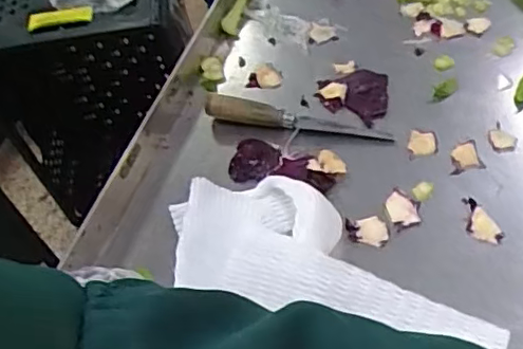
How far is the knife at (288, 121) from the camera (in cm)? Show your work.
Edges: (204, 104), (394, 139)
True size across the view: about 20.9 cm
Size in the image = sqrt((394 - 204)^2 + (139 - 104)^2) = 193 px
Focal length: about 630 px
Depth = focal length * true size / size in the image = 630 * 20.9 / 193 = 68.2 cm
